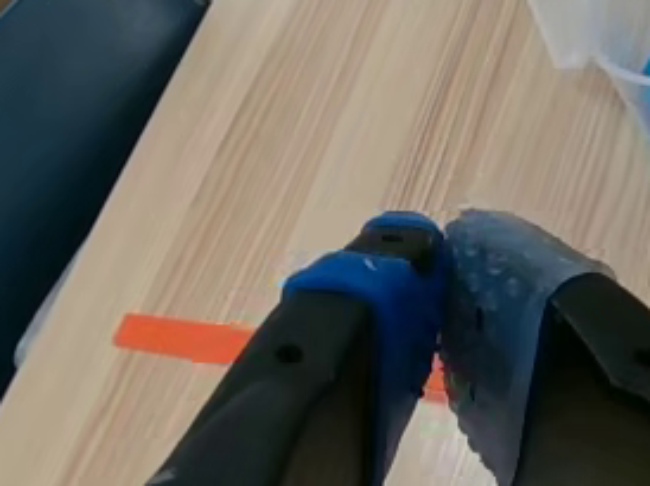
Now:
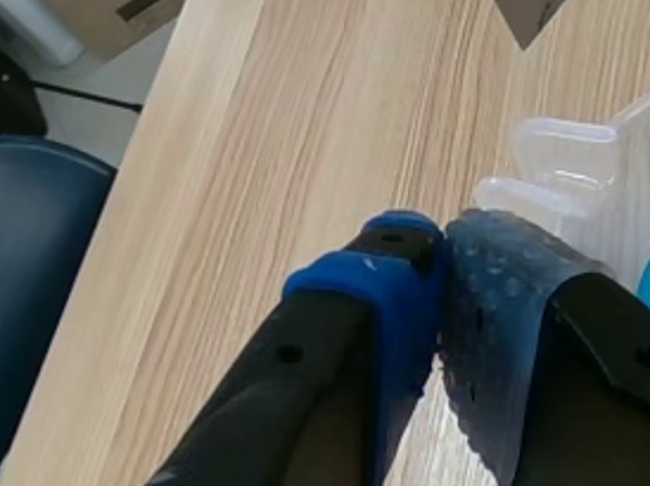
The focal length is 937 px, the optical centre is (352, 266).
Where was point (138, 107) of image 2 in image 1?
[208, 13]
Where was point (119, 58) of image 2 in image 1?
out of view
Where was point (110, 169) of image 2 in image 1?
out of view
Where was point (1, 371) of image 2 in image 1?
[95, 159]
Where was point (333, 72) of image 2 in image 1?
out of view
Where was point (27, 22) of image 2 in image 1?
out of view
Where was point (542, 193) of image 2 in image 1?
out of view
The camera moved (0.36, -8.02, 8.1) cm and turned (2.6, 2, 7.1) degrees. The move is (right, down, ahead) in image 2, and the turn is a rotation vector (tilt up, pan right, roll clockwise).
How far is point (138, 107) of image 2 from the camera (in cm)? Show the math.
Same point in image 1: (208, 13)
Lens distortion: small
With the camera's turn undone = (208, 13) rotated by (-2.6, -2, -7.1) degrees = (149, 78)
Parallax in y = 78 - 107 = -29 px
Pixels from centre = 78 - 266 = -188 px
Depth = (focal length * move down - pixels from centre * move ahead) / parallax = (937 * (-8.02) - (-188) * 8.1) / (-29) = (-7514.74 - (-1522.8)) / (-29) = -5991.94 / (-29) = 206.6 cm
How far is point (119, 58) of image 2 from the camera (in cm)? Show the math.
Same point in image 1: out of view, so can't triangulate
Estimated depth ~ 219.6 cm
